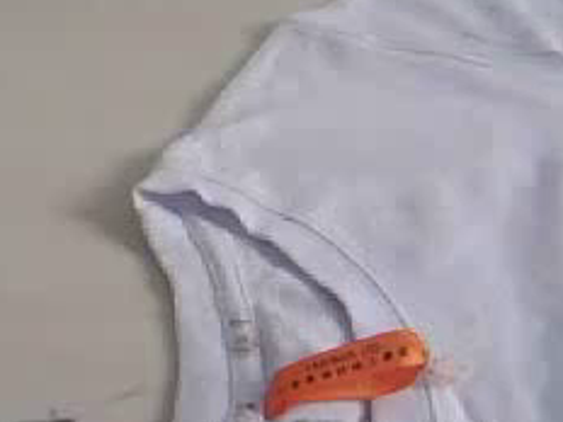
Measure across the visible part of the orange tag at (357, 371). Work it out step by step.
True size ≈ 4.9 cm
Endpoints: (268, 397), (426, 352)
Apparent size = √((426 − 268)² + (397 − 352)²) = 164 px
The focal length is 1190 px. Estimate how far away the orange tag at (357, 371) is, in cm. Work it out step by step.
Distance = focal length × true size ÷ apparent size = 1190 × 4.9 ÷ 164 = 35.6 cm
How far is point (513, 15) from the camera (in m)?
0.575
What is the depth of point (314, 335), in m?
0.383
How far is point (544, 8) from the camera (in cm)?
58.5
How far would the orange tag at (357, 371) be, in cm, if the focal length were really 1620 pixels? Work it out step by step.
Distance = focal length × true size ÷ apparent size = 1620 × 4.9 ÷ 164 = 48.4 cm
